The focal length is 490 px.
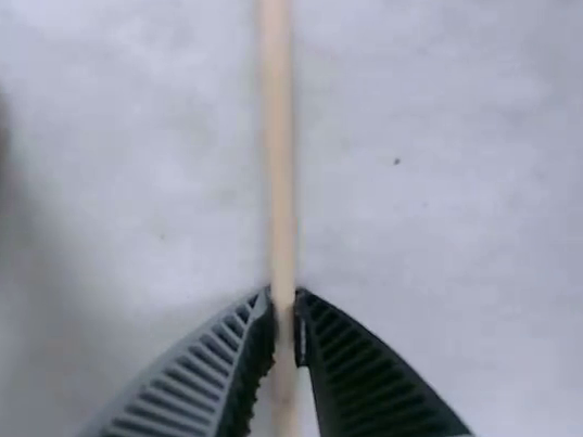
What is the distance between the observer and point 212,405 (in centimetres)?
9.2

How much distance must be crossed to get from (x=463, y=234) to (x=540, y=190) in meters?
0.020

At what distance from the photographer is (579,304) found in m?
0.128

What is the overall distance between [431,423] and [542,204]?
62 mm

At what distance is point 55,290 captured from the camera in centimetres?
13.2

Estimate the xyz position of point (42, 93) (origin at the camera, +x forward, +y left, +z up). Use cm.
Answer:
(11.0, 5.5, 2.8)

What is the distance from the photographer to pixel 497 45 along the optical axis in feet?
0.336

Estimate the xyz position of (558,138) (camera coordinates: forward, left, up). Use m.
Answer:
(0.110, -0.061, 0.018)

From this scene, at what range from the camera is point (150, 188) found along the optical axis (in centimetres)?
11.9

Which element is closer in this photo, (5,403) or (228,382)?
(228,382)

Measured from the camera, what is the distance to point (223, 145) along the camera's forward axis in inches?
4.50

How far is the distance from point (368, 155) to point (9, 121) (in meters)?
0.082

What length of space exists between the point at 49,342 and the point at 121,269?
0.033m

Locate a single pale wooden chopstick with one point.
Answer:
(277, 119)

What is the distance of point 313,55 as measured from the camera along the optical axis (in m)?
0.105

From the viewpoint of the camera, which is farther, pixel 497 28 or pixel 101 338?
pixel 101 338

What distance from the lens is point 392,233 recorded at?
12.2 centimetres
